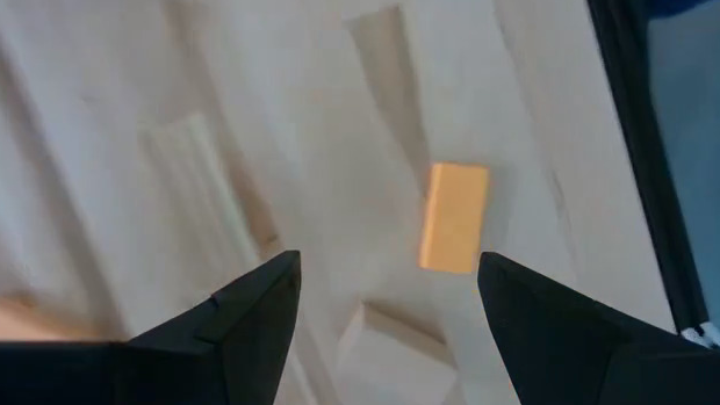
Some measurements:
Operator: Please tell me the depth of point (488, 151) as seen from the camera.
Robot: 21.4 cm
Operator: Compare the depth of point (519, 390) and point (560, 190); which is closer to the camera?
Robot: point (519, 390)
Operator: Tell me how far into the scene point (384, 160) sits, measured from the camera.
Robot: 21.4 cm
